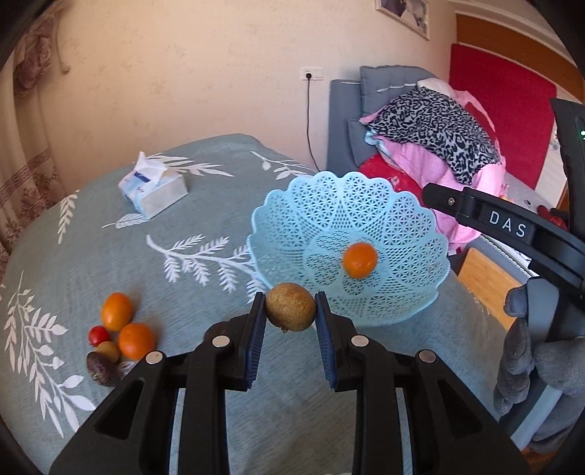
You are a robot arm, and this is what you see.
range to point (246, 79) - 964 mm
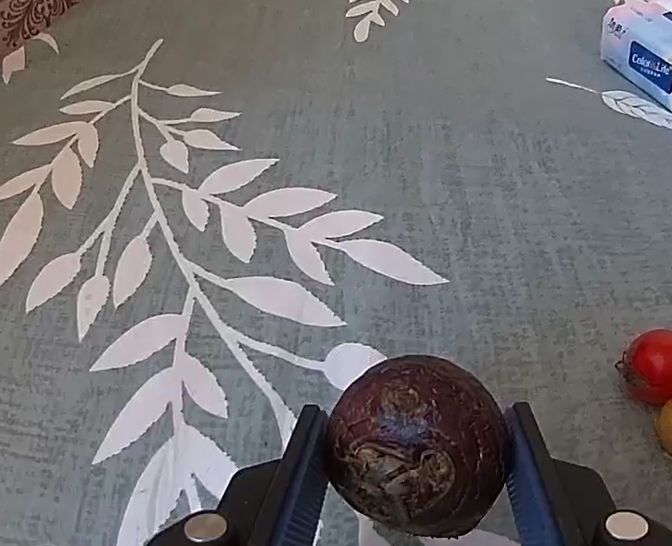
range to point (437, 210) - 236 mm
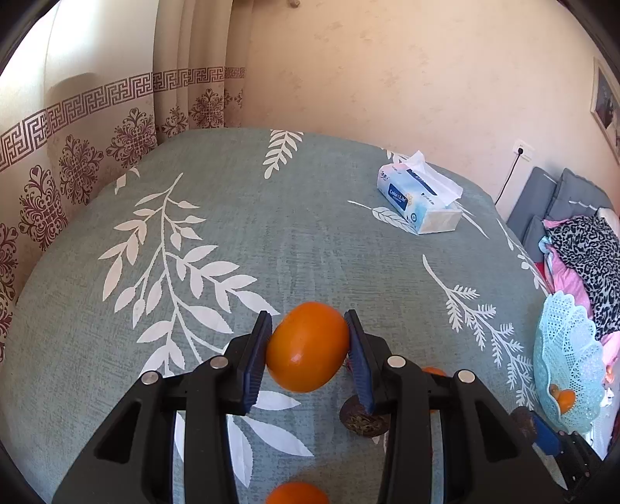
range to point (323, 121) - 933 mm
